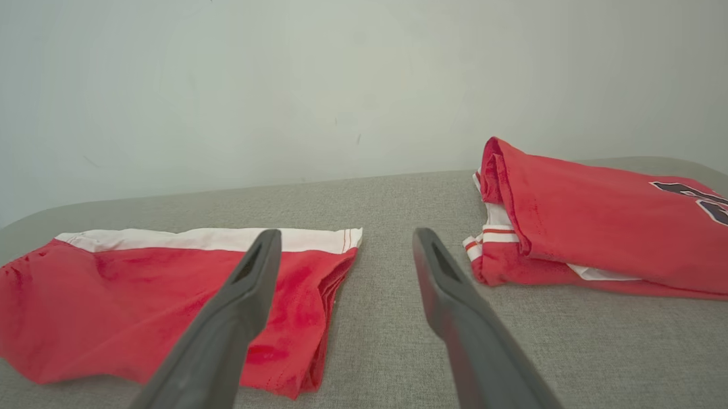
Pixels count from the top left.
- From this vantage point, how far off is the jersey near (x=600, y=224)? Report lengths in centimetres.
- 24.0 cm
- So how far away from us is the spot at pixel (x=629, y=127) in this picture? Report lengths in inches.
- 20.0 in
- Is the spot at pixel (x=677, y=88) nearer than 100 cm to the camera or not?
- Yep
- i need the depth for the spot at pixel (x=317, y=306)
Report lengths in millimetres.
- 216 mm
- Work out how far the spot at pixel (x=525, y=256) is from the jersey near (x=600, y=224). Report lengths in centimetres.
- 6.7 cm
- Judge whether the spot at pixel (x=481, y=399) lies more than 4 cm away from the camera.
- Yep
